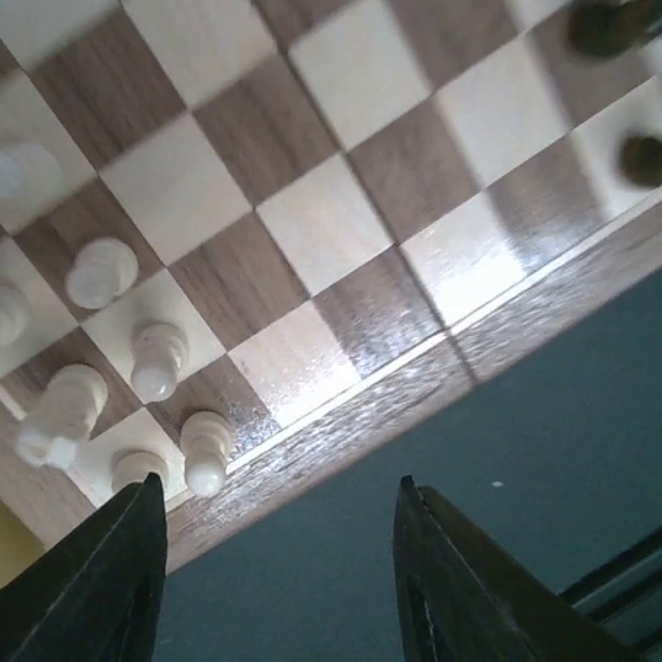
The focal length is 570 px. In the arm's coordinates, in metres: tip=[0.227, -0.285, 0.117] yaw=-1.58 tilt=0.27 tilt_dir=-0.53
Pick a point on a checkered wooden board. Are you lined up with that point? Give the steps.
Checkered wooden board: at (336, 153)
Spot straight below the gripper: (249, 372)
Error right in the image ≈ 0.024 m
Error up in the image ≈ 0.063 m
Image right, in the arm's axes = (cos(yaw), sin(yaw)) = (cos(-1.58), sin(-1.58)) = (-0.009, -1.000)
Image up, in the arm's axes = (-sin(yaw), cos(yaw)) = (1.000, -0.009)
Move = error right · image right + error up · image up = 0.024 · (-0.009, -1.000) + 0.063 · (1.000, -0.009) = (0.063, -0.025) m
New position = tip + move = (0.227, -0.285) + (0.063, -0.025) = (0.290, -0.310) m
Distance to move = √(0.063² + (-0.025)²) = 0.068 m
Lined up (within 0.02 m)? 0.068 ≥ 0.02, so no
